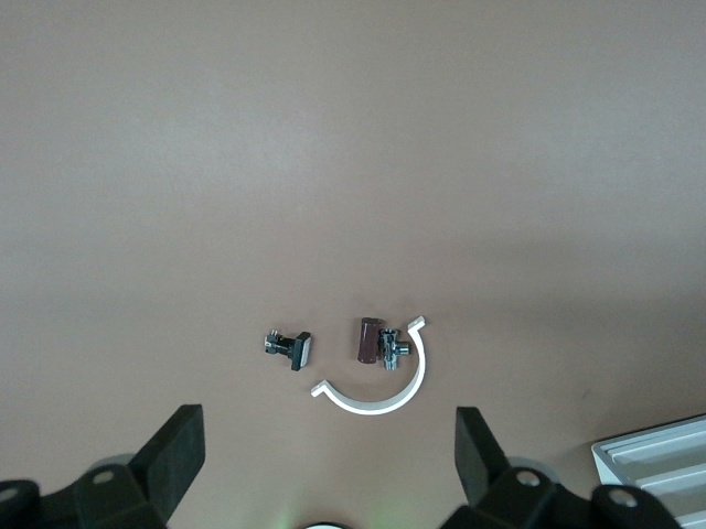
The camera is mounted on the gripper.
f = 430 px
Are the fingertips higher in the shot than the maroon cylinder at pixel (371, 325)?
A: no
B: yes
A
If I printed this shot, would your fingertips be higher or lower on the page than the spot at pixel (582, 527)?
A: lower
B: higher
B
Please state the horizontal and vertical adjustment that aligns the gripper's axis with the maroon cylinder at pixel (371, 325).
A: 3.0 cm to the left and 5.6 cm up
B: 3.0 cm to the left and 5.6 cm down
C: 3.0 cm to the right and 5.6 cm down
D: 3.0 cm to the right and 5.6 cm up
C
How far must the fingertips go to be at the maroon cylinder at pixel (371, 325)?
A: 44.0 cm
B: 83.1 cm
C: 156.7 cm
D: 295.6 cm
A
